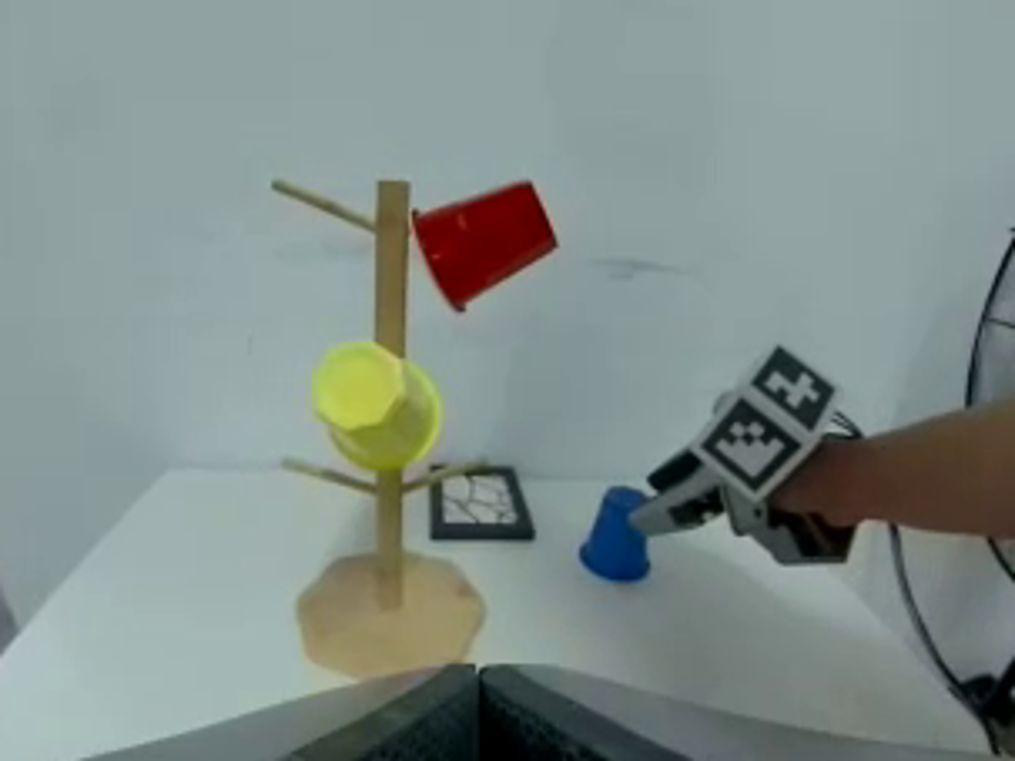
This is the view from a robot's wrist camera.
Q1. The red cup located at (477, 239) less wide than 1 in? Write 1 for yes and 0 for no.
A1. 0

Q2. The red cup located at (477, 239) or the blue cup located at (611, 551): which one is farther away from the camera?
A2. the blue cup

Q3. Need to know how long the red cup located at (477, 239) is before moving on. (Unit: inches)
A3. 3.0 in

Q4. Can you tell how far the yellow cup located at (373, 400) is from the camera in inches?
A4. 9.8 in

